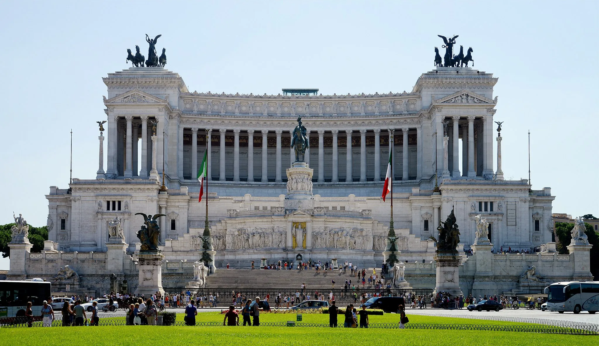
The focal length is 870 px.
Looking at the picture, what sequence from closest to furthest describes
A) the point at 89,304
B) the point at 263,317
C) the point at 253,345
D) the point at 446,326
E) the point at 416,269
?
the point at 253,345, the point at 446,326, the point at 263,317, the point at 89,304, the point at 416,269

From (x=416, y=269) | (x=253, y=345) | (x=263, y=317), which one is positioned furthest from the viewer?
(x=416, y=269)

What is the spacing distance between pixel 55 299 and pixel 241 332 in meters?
29.6

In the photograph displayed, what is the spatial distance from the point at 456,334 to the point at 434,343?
4.24 m

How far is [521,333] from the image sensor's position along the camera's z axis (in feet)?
119

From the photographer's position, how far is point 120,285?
7525cm

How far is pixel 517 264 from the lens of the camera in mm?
76625

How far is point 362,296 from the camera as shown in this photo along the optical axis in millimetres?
62938

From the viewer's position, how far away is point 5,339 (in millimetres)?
31625

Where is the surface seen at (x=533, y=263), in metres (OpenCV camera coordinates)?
(20.61, 8.00, 76.69)

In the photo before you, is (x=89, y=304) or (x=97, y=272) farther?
(x=97, y=272)

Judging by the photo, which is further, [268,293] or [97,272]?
[97,272]

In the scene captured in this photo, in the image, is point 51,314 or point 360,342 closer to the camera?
point 360,342

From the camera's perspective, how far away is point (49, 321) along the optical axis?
40281mm

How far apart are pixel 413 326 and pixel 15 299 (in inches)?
855

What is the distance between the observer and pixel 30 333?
113ft

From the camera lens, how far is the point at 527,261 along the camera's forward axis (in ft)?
252

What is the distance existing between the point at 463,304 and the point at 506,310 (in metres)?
3.05

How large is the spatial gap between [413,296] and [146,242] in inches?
772

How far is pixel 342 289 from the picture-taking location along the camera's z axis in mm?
63438

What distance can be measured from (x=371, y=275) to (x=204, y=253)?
14.7 meters

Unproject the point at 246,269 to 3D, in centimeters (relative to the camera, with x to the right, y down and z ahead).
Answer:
(-477, 880, 7931)

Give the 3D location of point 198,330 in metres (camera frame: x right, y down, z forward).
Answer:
(-4.25, 6.64, 36.72)
